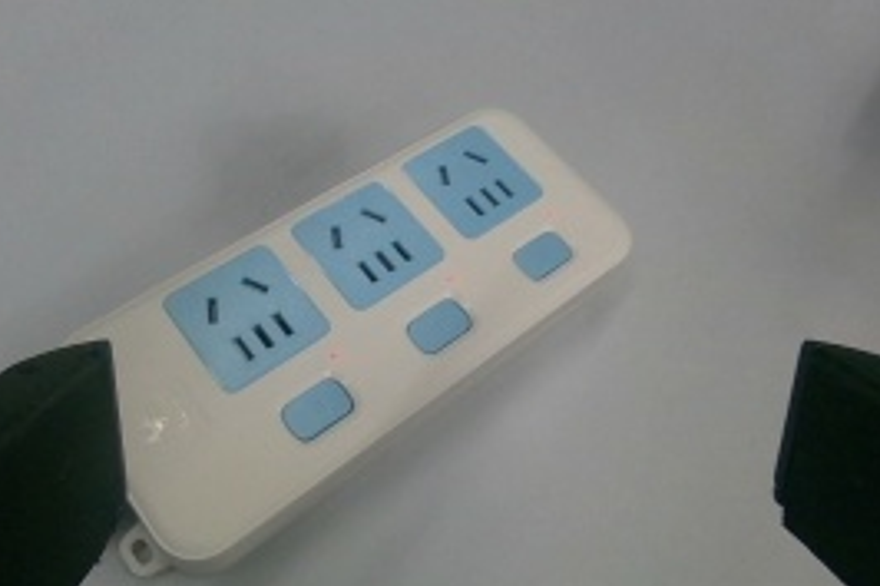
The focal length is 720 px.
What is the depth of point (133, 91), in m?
0.26
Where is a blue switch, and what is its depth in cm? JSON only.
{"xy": [547, 253], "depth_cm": 21.9}
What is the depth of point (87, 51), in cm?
26.9
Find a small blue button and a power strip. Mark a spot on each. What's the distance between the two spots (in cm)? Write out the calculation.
Small blue button: at (322, 405), depth ≈ 18.8 cm
Power strip: at (299, 345), depth ≈ 19.4 cm
Gap in the image plane ≈ 1.7 cm
Depth gap = 19.4 - 18.8 = 0.6 cm
Distance = sqrt(gap in the image plane^2 + depth gap^2) = sqrt(1.7^2 + 0.6^2) = 1.8 cm
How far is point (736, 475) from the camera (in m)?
0.23
